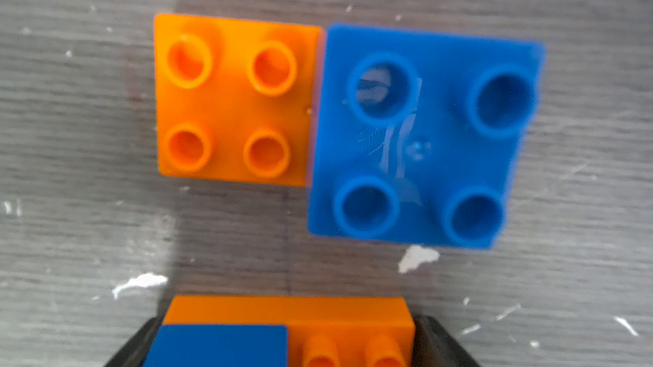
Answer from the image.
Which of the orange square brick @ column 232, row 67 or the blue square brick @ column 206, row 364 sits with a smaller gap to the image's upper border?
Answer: the orange square brick
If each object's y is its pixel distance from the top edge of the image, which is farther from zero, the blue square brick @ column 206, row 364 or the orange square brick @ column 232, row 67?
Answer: the blue square brick
